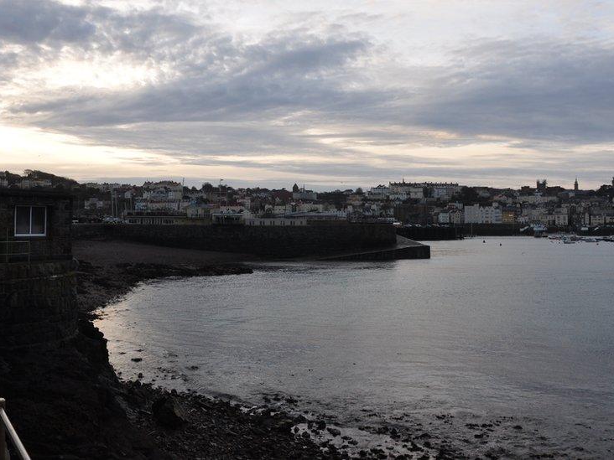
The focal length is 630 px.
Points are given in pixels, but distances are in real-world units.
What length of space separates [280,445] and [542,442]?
587 centimetres

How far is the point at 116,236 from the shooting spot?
76567mm

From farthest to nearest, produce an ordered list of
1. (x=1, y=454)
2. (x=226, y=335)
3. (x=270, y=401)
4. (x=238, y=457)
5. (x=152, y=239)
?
(x=152, y=239), (x=226, y=335), (x=270, y=401), (x=238, y=457), (x=1, y=454)

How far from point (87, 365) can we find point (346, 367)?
28.9ft

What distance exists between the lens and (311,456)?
1269 cm

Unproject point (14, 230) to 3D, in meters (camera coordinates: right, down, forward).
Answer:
(-8.59, 0.03, 18.46)

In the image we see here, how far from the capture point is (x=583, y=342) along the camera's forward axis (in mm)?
26077

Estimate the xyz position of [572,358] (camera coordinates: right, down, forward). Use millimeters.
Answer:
(9575, 4633, 22885)

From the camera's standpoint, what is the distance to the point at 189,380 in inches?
726

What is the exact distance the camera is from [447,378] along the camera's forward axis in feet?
63.7

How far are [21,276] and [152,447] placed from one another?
6494 mm

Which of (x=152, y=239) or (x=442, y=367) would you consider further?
(x=152, y=239)

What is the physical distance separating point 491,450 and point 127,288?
103ft

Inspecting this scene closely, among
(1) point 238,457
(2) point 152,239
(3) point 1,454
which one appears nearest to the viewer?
(3) point 1,454

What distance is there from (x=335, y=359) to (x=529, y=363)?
6735mm

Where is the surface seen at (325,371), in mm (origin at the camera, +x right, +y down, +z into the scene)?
(597, 4510, 20085)

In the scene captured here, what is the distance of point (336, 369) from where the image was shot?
20.4 metres

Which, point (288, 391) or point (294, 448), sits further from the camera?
point (288, 391)

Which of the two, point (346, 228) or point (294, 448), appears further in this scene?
point (346, 228)

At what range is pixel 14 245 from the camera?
18.4m

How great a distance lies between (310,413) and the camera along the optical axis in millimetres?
15767

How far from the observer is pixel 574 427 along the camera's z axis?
15148 mm

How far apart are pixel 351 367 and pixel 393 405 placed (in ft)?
14.3
